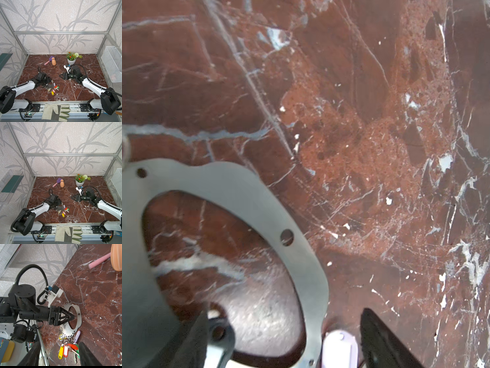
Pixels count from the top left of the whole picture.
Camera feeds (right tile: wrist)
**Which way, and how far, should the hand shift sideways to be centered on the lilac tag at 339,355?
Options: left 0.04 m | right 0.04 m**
right 0.04 m

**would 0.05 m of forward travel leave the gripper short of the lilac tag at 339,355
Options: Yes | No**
No

